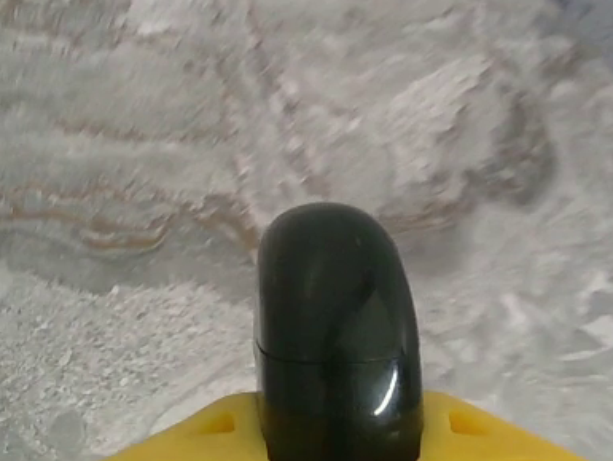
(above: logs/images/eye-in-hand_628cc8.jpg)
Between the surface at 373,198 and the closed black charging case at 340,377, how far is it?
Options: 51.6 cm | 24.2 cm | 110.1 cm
24.2 cm
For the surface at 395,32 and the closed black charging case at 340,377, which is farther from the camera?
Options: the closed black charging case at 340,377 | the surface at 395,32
the surface at 395,32
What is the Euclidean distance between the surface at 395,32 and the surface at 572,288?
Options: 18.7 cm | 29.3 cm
18.7 cm
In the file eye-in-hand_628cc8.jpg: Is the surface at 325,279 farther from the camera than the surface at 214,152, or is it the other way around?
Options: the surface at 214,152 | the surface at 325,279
the surface at 214,152
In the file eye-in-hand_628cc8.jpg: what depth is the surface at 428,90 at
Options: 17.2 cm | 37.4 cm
37.4 cm
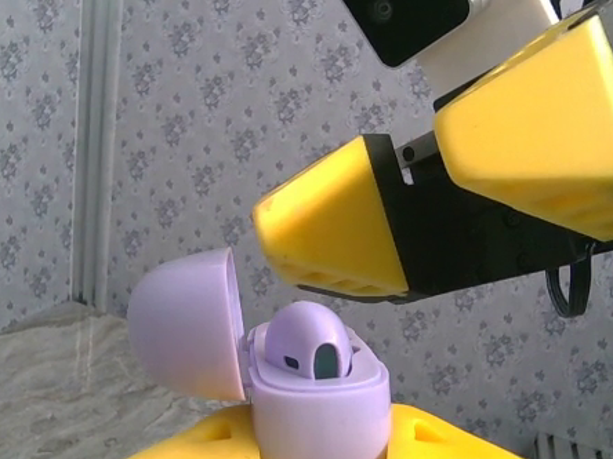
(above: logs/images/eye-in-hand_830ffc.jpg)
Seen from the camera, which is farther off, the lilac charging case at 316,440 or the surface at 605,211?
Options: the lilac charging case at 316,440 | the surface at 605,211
the surface at 605,211
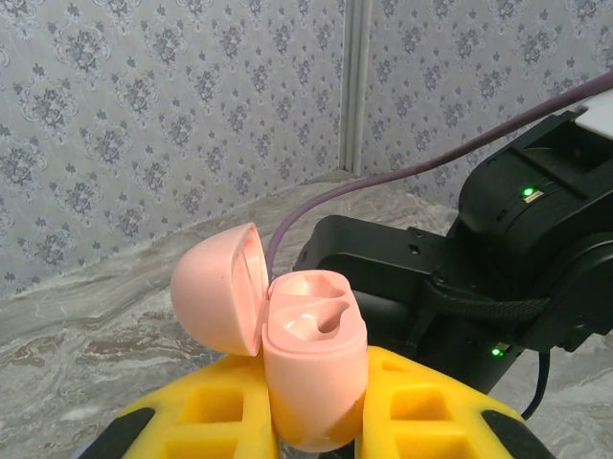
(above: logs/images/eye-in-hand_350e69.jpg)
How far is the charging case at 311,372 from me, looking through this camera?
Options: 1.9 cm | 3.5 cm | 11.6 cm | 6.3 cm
6.3 cm
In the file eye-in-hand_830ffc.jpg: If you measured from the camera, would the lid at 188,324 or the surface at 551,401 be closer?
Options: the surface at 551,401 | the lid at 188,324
the lid at 188,324
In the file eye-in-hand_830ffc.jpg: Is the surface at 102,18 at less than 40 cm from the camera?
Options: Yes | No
No
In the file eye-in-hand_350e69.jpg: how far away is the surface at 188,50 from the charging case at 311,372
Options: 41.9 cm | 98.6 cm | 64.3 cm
64.3 cm
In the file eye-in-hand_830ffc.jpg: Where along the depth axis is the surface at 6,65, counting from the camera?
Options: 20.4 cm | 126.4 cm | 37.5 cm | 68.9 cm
68.9 cm
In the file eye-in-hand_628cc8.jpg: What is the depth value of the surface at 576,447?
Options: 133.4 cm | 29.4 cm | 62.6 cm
29.4 cm
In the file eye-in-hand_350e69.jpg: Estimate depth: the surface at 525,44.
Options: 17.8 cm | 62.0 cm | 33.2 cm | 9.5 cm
62.0 cm
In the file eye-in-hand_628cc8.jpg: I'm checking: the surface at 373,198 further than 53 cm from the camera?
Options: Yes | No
No
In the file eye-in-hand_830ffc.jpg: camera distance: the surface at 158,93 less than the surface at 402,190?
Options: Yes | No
No
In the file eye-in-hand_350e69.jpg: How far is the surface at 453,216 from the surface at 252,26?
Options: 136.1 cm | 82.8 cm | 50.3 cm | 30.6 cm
50.3 cm
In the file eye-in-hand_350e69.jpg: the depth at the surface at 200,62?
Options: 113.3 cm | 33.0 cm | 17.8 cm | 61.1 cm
61.1 cm
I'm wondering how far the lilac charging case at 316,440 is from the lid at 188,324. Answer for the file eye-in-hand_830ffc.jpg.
2.3 cm
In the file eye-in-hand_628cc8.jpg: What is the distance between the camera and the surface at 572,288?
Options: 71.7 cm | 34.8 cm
34.8 cm
